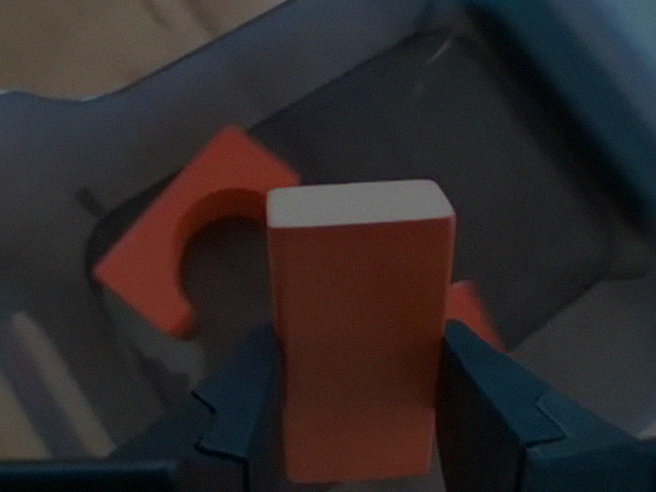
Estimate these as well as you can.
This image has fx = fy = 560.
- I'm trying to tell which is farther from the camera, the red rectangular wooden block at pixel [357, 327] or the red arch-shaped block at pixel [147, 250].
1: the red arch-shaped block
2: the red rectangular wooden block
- 1
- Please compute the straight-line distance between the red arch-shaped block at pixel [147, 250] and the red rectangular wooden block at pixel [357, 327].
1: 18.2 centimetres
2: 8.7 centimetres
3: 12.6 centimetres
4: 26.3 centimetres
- 2
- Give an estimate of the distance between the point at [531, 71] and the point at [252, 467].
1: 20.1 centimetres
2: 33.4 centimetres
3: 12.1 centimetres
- 1
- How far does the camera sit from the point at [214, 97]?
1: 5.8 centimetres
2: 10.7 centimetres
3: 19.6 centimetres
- 3
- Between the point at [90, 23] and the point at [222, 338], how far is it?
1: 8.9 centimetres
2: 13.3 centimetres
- 2
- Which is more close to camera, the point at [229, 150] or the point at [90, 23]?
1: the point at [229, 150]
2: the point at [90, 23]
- 1
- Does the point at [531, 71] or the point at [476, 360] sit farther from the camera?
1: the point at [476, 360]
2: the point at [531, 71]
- 2
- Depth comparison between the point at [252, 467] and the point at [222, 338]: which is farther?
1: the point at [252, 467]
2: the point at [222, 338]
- 2
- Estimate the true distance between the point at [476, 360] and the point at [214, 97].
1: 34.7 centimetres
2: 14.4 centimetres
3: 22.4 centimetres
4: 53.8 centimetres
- 2
